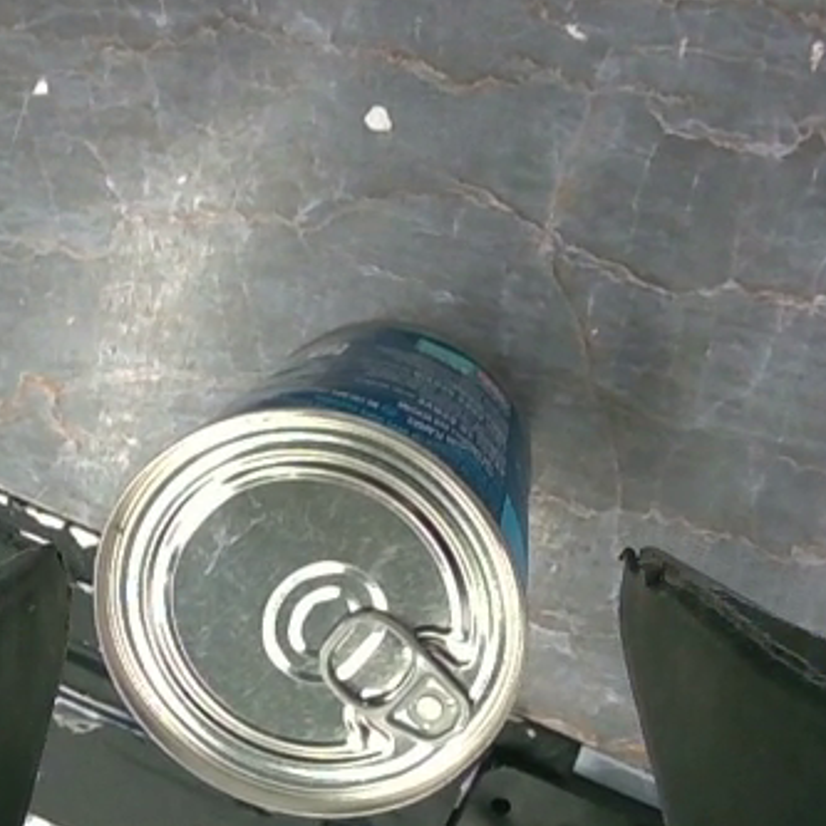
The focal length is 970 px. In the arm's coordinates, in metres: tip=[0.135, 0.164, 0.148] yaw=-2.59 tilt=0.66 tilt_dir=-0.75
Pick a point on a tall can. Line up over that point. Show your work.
Tall can: at (316, 564)
Where the gripper would land: (375, 521)
Offset right in the picture: about -0.012 m
Offset up in the picture: about -0.009 m
Picture right, in the arm's axes = (cos(yaw), sin(yaw)) = (cos(-2.59), sin(-2.59)) = (-0.852, -0.524)
Picture up, in the arm's axes = (-sin(yaw), cos(yaw)) = (0.524, -0.852)
Move = offset right * picture right + offset up * picture up = -0.012 * (-0.852, -0.524) + (-0.009) * (0.524, -0.852) = (0.006, 0.014) m
New position = tip + move = (0.135, 0.164) + (0.006, 0.014) = (0.141, 0.178) m
Distance to move = sqrt(0.006^2 + 0.014^2) = 0.015 m
Lined up before the move (within 0.02 m)? 0.015 < 0.02, so yes
